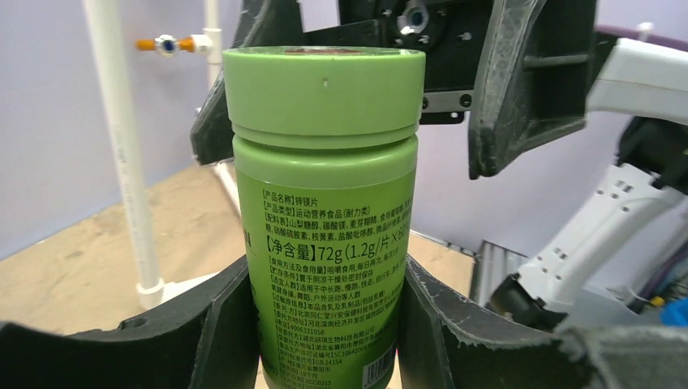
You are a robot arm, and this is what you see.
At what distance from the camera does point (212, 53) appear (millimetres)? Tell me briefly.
The z-distance from the camera to point (212, 53) is 706 mm.
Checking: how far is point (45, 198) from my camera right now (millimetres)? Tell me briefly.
The camera is separated from point (45, 198) by 590 mm.
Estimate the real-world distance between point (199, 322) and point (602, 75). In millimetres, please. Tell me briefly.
Taking depth into account, point (199, 322) and point (602, 75) are 301 mm apart.
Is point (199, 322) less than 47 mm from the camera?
No.
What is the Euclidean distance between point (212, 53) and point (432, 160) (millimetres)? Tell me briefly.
The distance from point (212, 53) to point (432, 160) is 505 mm.
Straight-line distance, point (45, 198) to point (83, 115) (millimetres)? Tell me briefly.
Measured point to point, point (45, 198) and point (83, 115) are 155 mm apart.
